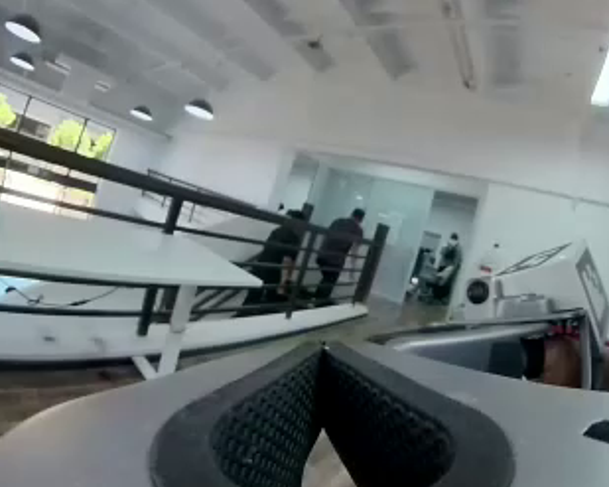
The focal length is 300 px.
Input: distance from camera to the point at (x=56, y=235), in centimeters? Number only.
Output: 84.3
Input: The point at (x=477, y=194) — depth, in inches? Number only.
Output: 195.8
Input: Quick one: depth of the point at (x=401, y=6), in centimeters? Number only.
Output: 272.5
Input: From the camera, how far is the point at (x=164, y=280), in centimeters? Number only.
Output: 91.4
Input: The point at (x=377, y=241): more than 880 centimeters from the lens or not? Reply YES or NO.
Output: NO.
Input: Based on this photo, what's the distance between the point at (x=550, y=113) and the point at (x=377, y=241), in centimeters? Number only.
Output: 290.8
